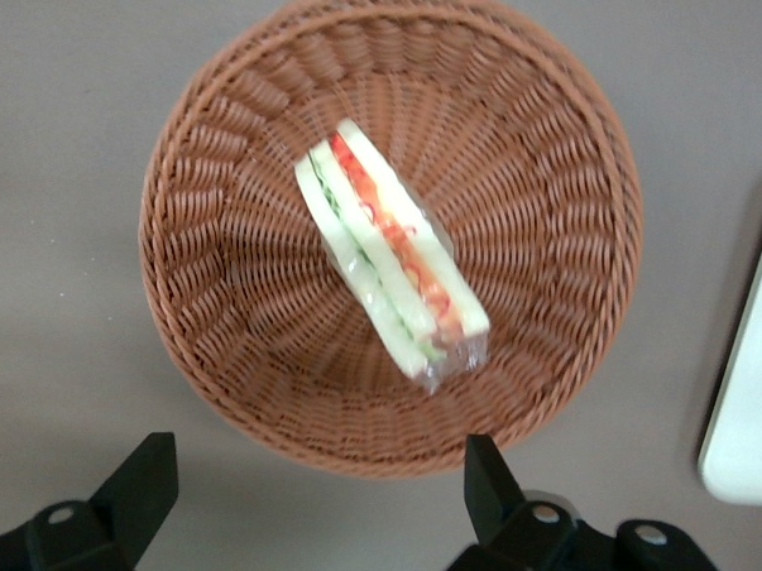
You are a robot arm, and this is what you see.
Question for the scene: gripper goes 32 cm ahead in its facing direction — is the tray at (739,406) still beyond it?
no
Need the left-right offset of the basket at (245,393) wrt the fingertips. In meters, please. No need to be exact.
It's 0.06 m to the left.
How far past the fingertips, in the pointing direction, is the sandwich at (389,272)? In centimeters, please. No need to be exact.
8 cm in the pointing direction.
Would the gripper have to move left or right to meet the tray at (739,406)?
Should be right.
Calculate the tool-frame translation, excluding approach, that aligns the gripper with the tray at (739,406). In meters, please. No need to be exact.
Aligning the claw with the tray at (739,406) in the gripper frame takes 0.30 m to the right and 0.07 m down.
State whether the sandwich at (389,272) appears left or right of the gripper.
Right, judging by the image.
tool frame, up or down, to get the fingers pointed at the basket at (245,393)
In gripper coordinates, the vertical direction toward the basket at (245,393) is down.
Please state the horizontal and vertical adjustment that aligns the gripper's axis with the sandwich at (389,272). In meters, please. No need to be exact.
Shift 0.03 m to the right and 0.05 m up.
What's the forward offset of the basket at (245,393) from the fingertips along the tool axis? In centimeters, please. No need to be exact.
Looks like 15 cm.
